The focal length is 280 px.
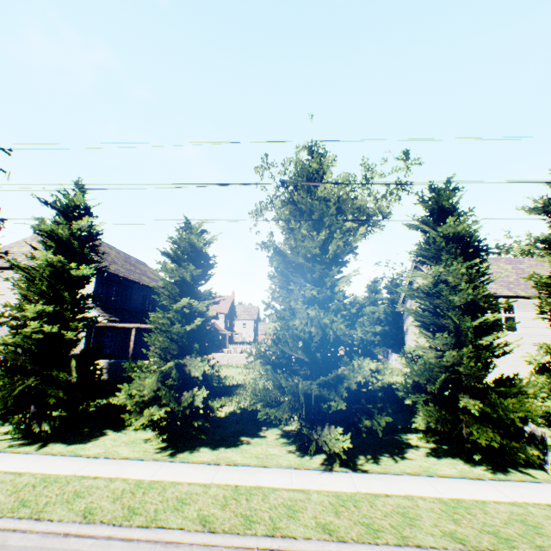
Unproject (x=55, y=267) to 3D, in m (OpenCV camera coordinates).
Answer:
(-9.01, -0.34, 11.29)

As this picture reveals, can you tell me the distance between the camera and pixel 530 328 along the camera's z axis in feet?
64.4

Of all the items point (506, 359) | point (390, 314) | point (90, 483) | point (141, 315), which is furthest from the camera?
point (390, 314)

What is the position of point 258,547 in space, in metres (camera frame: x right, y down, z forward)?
(-0.33, 5.41, 5.47)

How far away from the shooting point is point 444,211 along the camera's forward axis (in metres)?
11.2

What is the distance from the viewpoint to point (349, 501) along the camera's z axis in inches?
273

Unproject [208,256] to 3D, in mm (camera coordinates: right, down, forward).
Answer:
(-2853, -828, 11781)

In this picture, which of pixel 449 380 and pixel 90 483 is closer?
pixel 90 483

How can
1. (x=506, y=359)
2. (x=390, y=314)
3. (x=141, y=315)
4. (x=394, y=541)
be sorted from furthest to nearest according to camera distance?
(x=390, y=314) → (x=141, y=315) → (x=506, y=359) → (x=394, y=541)

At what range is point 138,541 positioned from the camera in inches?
219

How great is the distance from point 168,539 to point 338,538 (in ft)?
11.4

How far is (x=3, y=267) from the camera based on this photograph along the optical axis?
760 inches

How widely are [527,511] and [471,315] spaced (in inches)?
235

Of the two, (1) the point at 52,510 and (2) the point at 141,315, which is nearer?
(1) the point at 52,510

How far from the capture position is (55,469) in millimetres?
8148

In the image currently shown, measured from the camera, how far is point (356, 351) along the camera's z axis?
1129cm

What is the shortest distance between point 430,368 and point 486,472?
3416mm

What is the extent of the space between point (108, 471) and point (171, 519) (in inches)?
133

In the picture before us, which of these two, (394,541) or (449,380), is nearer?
(394,541)

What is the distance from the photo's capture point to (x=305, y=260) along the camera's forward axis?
35.5 ft

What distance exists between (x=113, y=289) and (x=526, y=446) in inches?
954

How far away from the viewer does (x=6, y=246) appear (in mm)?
23141

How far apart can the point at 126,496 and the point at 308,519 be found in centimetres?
452
